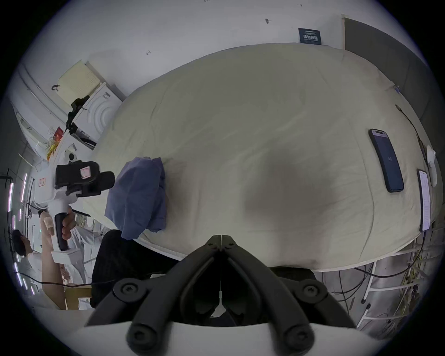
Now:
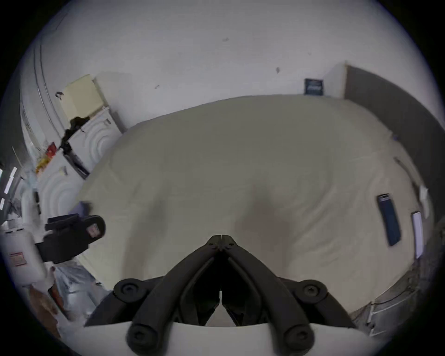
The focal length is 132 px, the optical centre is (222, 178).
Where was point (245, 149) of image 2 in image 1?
[222, 86]
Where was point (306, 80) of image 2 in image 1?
[300, 29]
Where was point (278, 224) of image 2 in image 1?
[240, 139]
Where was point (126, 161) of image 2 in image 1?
[124, 121]
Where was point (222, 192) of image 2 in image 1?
[195, 121]
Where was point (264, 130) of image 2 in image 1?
[243, 70]
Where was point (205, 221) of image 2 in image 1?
[178, 145]
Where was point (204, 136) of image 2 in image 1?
[189, 84]
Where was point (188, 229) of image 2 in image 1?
[165, 154]
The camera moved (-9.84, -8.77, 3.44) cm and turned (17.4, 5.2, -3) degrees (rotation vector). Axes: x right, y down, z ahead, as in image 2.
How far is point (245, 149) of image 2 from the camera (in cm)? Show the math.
Match in image 1: (222, 86)
Lens distortion: too large to triangulate
Estimated depth ≈ 40.6 cm
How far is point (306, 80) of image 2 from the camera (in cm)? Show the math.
Match in image 1: (300, 29)
Lens distortion: too large to triangulate
Estimated depth ≈ 69.2 cm
